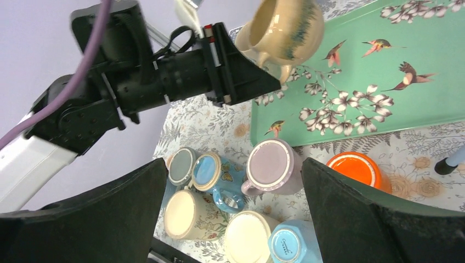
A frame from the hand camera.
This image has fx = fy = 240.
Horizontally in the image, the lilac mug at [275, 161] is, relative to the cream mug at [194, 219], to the right.
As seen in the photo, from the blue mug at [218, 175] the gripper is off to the right.
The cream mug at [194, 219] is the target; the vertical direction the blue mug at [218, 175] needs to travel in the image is down.
